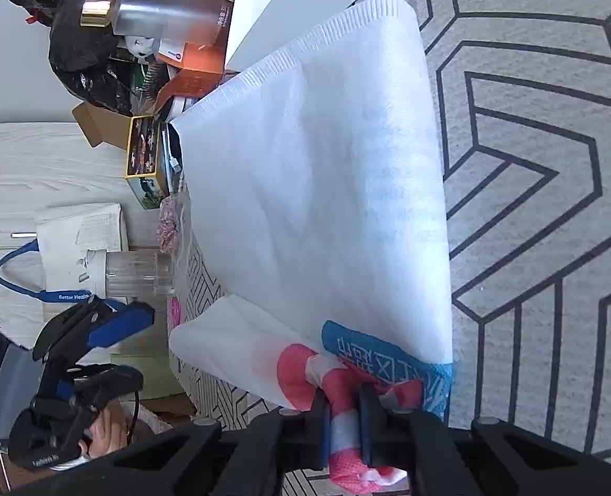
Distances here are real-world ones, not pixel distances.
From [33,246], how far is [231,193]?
38.22 inches

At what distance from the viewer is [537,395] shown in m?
0.095

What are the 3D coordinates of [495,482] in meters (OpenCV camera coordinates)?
(0.036, 0.045, 0.059)

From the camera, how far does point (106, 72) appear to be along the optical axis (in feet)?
1.718

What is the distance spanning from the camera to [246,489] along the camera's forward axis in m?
0.057

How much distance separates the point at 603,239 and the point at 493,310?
44 mm

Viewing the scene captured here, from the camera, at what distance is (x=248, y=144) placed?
8.21 inches

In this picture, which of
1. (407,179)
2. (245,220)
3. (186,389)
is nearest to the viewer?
(407,179)

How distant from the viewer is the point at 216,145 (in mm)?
229

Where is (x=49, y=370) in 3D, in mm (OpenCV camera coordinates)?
(-187, 79, 226)

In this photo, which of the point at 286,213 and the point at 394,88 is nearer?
the point at 394,88

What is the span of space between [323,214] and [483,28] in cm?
10.3

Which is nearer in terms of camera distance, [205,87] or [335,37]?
[335,37]

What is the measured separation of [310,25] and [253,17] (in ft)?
0.291

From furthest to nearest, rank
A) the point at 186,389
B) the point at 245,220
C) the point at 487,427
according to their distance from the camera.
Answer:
the point at 186,389, the point at 245,220, the point at 487,427

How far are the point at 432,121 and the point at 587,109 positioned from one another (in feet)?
0.202

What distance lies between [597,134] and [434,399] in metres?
0.102

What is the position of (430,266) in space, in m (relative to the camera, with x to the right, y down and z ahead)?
(0.043, 0.006, 0.131)

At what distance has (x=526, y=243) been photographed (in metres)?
0.104

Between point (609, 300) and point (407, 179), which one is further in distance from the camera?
point (407, 179)

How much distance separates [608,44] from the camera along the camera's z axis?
0.248ft

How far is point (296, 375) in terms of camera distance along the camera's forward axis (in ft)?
0.526

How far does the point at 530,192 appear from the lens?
0.339 ft
